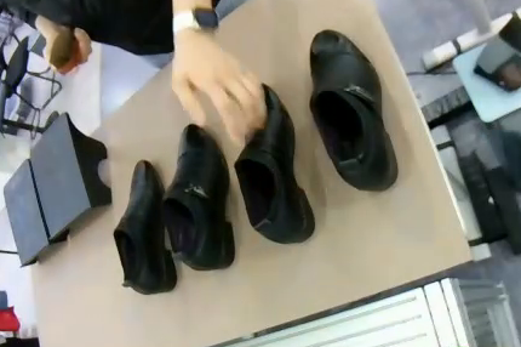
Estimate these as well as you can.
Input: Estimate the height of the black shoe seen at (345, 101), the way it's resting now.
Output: 96mm
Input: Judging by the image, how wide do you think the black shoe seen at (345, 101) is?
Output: 89mm
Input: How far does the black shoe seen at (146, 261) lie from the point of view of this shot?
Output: 729mm
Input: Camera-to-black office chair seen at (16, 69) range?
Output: 2824mm
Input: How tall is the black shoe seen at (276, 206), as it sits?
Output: 96mm
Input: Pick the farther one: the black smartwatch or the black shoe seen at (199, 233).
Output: the black shoe
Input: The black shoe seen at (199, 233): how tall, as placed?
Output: 92mm
